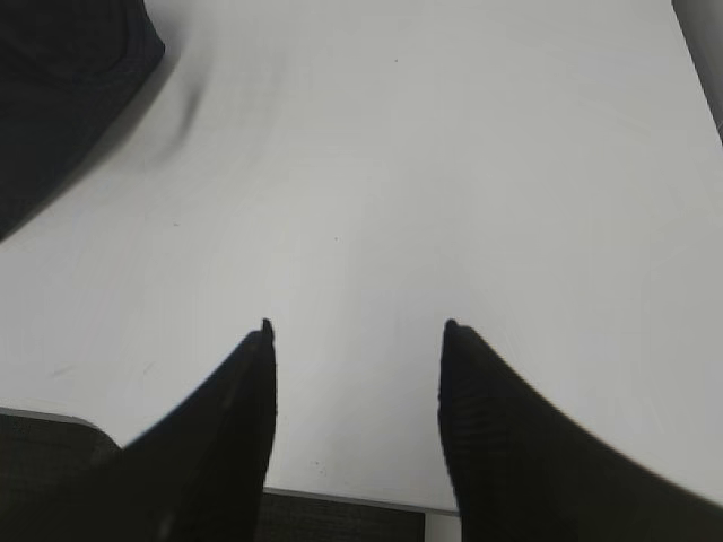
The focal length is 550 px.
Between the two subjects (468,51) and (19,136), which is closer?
(19,136)

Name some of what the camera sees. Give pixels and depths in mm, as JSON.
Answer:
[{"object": "lunch bag", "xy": [57, 90], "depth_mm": 363}]

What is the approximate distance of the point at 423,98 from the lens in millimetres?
499

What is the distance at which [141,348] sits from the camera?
1.153 ft

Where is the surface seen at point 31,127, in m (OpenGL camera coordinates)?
(-0.215, 0.080, -0.361)

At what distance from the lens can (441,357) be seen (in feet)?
1.186

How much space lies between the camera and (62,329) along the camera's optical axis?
35.4 cm

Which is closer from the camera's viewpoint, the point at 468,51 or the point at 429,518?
the point at 429,518

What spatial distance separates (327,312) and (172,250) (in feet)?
0.392

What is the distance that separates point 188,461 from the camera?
0.072m

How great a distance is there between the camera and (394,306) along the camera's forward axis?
0.380 metres

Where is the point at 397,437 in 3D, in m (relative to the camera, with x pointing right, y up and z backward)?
(0.020, -0.112, -0.332)

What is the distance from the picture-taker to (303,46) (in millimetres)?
526

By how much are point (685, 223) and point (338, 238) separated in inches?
10.79

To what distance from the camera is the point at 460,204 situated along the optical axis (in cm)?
43.4

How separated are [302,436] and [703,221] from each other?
1.151 ft

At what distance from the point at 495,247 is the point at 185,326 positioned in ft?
0.741

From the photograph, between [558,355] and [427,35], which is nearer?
[558,355]
